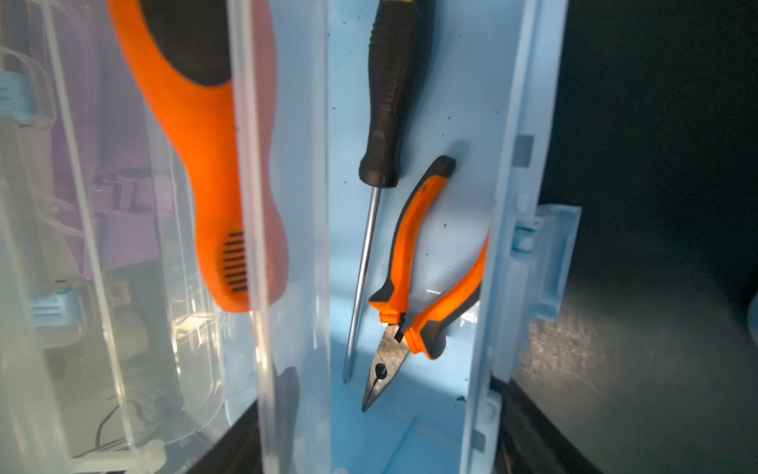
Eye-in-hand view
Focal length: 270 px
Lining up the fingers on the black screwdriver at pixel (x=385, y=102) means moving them 0.1cm right and 8.3cm up.
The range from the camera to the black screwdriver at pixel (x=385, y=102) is 13.8cm.
